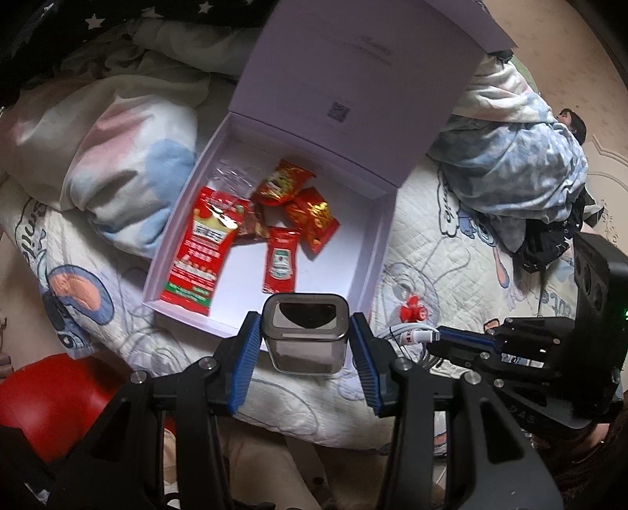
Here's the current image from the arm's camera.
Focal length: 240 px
Along the camera's viewing axis, pixel (213, 175) is 249 mm out.
When pixel (365, 235) and pixel (119, 244) are compared by camera distance, the farther is pixel (365, 235).
From the viewpoint of this photo, pixel (194, 133) is 213 mm away.
Of pixel (318, 340) and pixel (396, 288), the more remote from the camera is pixel (396, 288).
A string stretched from pixel (396, 288) to pixel (472, 181) would measure 265 mm.
